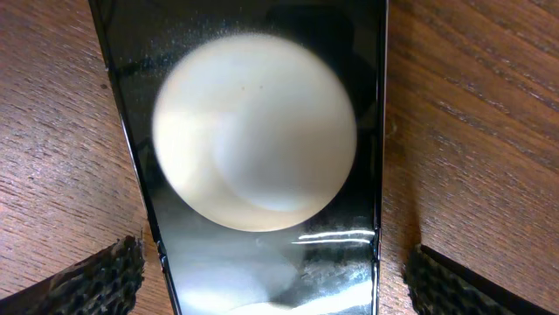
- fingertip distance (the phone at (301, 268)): 1.6 centimetres
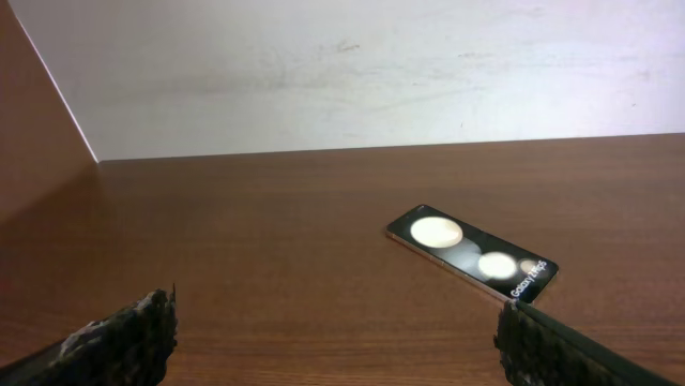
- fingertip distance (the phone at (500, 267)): 29.3 centimetres
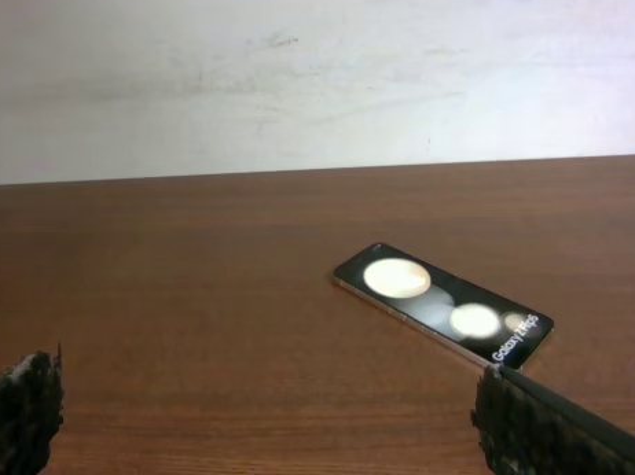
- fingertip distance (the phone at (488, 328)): 29.0 centimetres
